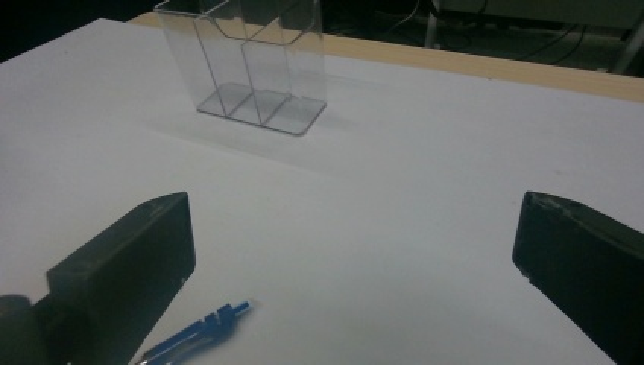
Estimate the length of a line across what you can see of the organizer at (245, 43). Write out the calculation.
Real span ≈ 13.1 cm
Edges: (179, 67), (322, 67)
Span in pixels = 322 - 179 = 143 px
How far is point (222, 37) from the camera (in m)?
0.26
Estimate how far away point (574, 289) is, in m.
0.07
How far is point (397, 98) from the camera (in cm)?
33.1
